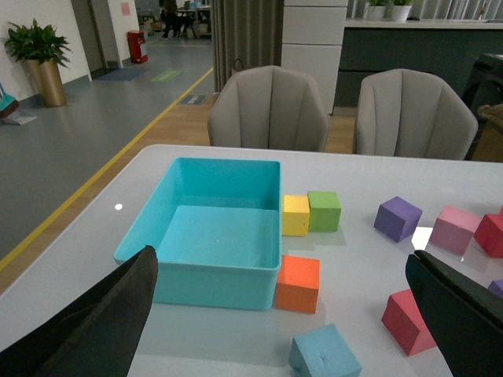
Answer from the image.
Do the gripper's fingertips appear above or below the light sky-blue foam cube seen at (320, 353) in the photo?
In the photo, the gripper's fingertips are above the light sky-blue foam cube seen at (320, 353).
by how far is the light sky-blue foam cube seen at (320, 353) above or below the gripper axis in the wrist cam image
Moving 27.4cm down aligns it.
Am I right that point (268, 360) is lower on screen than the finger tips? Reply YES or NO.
YES.
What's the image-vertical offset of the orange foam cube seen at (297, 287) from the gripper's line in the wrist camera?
A correction of 27.3cm down.
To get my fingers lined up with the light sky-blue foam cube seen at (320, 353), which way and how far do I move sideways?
Best guess: 7.2cm to the right.
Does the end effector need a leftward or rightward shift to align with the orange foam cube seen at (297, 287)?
That's right.
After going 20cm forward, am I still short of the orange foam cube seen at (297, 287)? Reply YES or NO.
YES
